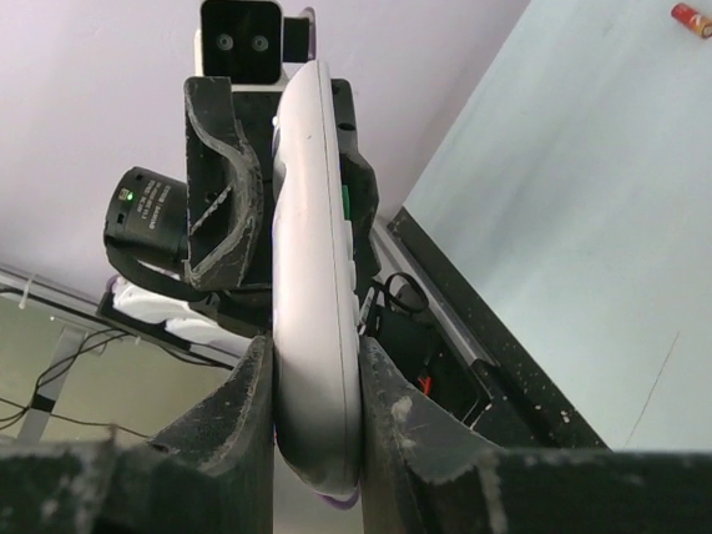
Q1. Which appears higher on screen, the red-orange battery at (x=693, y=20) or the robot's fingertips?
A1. In the picture, the red-orange battery at (x=693, y=20) appears higher than the robot's fingertips.

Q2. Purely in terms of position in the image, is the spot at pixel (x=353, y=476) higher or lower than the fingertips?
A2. The spot at pixel (x=353, y=476) is lower in the image.

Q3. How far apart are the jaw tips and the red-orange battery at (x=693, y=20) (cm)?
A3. About 38.4 cm straight-line.

